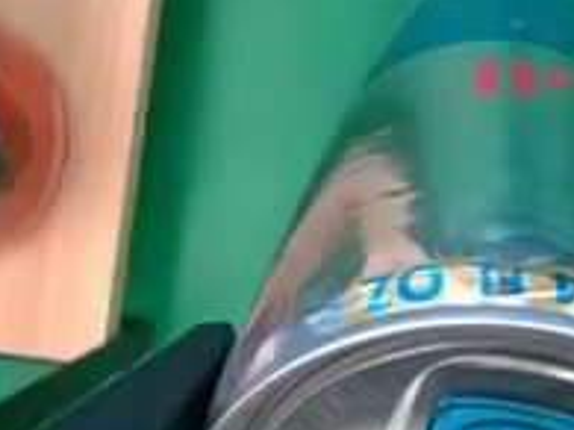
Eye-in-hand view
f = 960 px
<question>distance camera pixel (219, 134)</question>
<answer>Looks like 31cm.</answer>
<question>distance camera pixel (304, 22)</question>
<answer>Looks like 31cm.</answer>
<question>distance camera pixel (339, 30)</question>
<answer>Looks like 30cm.</answer>
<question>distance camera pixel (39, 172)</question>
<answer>Looks like 24cm.</answer>
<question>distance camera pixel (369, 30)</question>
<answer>Looks like 30cm.</answer>
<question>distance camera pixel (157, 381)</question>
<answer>Looks like 9cm.</answer>
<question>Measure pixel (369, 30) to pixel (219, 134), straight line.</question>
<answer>Just about 6cm.</answer>
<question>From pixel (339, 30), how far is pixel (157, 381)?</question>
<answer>Just about 23cm.</answer>
